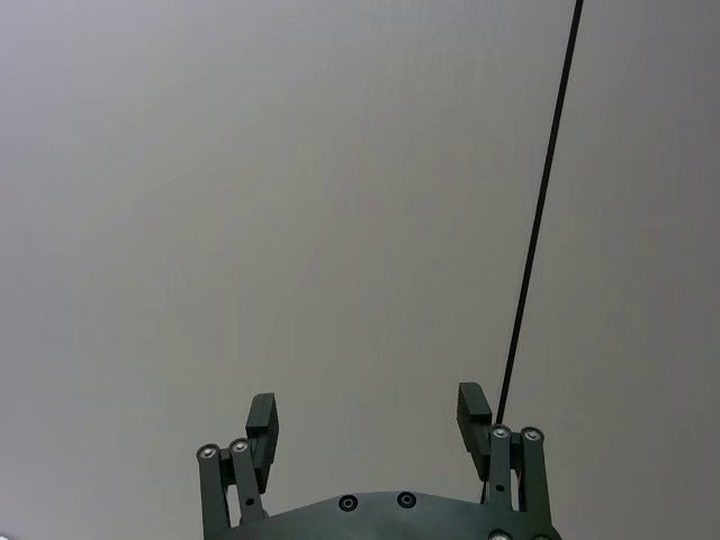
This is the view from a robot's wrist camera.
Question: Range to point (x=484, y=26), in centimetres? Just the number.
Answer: 27.9

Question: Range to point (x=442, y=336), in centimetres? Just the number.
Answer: 30.0

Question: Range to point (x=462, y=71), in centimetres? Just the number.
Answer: 28.5

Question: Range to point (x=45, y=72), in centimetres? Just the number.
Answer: 39.5

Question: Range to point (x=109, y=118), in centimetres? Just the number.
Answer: 37.8

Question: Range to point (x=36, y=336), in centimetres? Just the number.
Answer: 42.0

